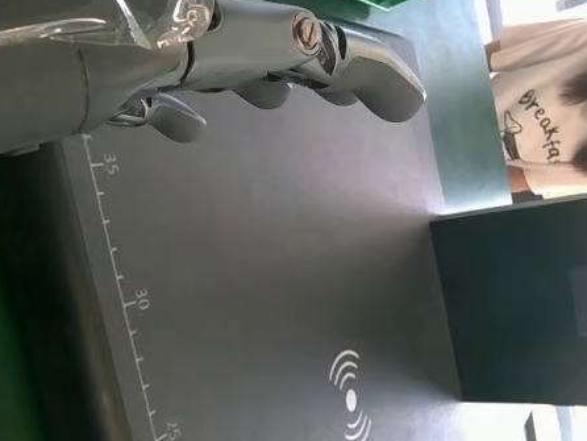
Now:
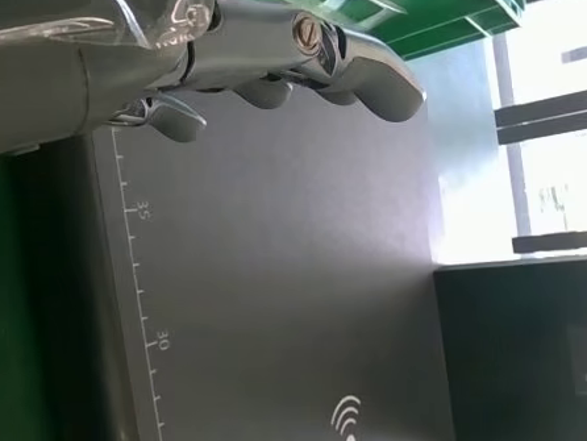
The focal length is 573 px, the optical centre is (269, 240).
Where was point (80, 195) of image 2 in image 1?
[41, 151]
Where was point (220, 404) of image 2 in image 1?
[209, 364]
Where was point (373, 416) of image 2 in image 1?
[373, 369]
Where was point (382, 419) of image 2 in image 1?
[383, 371]
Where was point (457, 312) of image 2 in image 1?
[455, 261]
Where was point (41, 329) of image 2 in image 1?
[13, 296]
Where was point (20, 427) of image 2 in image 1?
out of view
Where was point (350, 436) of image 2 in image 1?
[350, 391]
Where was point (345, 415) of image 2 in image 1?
[343, 370]
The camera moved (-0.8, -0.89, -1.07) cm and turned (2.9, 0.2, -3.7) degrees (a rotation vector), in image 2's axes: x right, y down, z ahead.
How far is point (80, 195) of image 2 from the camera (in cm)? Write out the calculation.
Same point in image 1: (41, 151)
Lens distortion: small
With the camera's turn undone = (41, 151) rotated by (-2.9, -0.2, 3.7) degrees = (46, 166)
Parallax in x = 46 - 80 = -34 px
Pixels from centre = 46 - 269 = -223 px
Depth = (focal length · move right - pixels from centre · move ahead) / parallax = (573 · (-0.8) - (-223) · (-1.07)) / (-34) = (-458.4 - 238.61) / (-34) = -697.01 / (-34) = 20.5 cm
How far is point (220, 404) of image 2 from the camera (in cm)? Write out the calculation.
Same point in image 1: (209, 364)
Lens distortion: small
With the camera's turn undone = (209, 364) rotated by (-2.9, -0.2, 3.7) degrees = (197, 390)
Parallax in x = 197 - 220 = -23 px
Pixels from centre = 197 - 269 = -72 px
Depth = (focal length · move right - pixels from centre · move ahead) / parallax = (573 · (-0.8) - (-72) · (-1.07)) / (-23) = (-458.4 - 77.04) / (-23) = -535.44 / (-23) = 23.3 cm
